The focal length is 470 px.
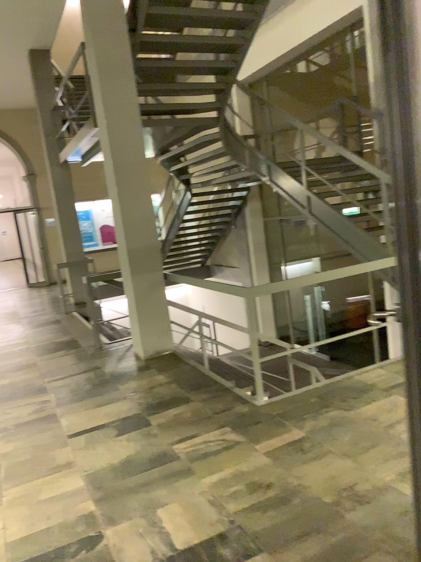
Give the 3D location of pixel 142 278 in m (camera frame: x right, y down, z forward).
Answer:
(-0.71, 0.04, 4.93)

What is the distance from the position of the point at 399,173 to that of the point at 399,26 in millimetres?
413

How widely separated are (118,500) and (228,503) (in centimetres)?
61

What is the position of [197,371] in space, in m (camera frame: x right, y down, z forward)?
(-0.12, 0.93, 4.51)

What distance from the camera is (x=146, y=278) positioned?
195 inches

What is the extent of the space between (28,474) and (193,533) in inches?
51.5

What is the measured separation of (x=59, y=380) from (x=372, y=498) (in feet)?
10.9

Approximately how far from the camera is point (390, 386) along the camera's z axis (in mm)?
3500

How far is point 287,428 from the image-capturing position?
3105mm

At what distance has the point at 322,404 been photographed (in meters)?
3.40

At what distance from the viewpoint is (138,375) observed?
4.53 metres

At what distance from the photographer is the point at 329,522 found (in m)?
2.14

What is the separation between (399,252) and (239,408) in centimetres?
283

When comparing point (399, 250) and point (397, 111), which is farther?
point (397, 111)

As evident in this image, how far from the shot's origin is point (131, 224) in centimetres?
484

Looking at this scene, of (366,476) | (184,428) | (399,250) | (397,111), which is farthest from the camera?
(184,428)

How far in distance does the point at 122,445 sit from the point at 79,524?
2.56 ft

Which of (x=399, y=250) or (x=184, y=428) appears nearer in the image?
(x=399, y=250)

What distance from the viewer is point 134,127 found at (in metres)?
4.74

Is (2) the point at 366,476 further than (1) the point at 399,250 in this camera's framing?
Yes

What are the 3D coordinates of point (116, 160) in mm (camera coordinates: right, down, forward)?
(-951, -1167, 4746)

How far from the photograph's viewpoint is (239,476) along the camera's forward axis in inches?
102

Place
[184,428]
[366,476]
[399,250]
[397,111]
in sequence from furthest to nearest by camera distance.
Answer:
[184,428] > [366,476] > [397,111] > [399,250]
